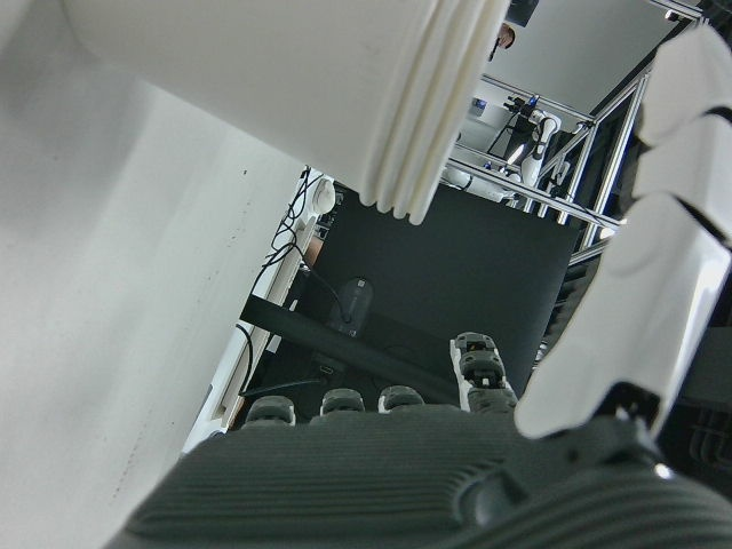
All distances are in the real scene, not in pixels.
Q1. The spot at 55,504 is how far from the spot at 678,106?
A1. 33.0 centimeters

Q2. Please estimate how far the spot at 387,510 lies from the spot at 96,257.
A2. 20.1 centimeters

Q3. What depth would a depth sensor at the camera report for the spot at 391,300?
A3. 69.6 centimeters

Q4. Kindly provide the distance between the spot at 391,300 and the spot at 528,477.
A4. 61.9 centimeters

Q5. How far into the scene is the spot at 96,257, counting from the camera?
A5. 23.0 centimeters

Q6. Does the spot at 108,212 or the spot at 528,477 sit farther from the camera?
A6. the spot at 108,212

